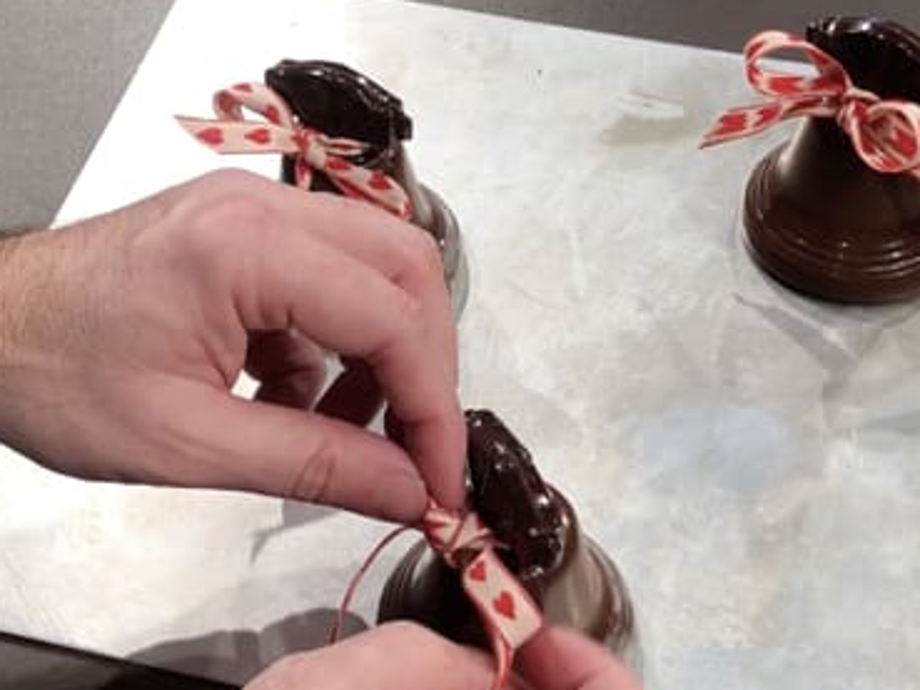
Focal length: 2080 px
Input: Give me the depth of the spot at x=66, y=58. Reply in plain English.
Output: About 33in from the camera.
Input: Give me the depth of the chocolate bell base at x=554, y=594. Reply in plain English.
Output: About 23in from the camera.
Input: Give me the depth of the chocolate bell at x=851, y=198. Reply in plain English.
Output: About 27in from the camera.
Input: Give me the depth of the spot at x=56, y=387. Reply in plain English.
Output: About 21in from the camera.
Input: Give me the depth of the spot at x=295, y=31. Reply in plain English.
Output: About 32in from the camera.
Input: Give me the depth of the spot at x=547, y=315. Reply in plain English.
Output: About 28in from the camera.
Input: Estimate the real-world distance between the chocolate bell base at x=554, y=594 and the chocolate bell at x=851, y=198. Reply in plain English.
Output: I'd say 7in.
